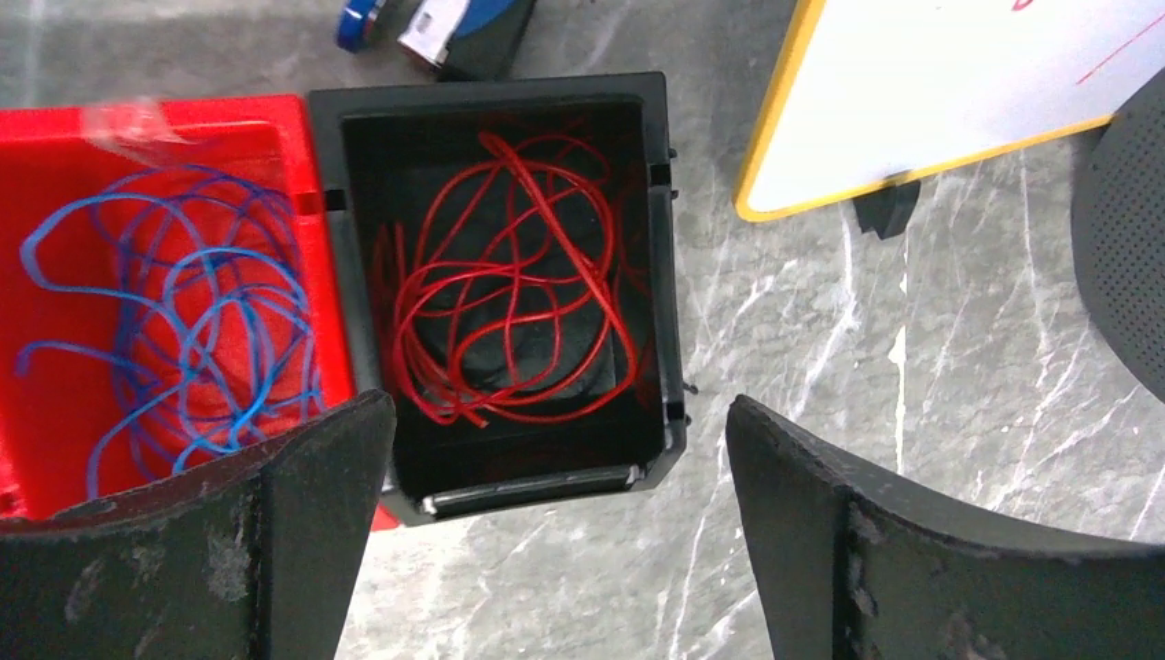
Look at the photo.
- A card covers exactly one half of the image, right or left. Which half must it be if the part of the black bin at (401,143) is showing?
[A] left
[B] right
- B
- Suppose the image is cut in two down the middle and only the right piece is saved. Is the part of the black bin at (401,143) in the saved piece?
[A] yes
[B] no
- B
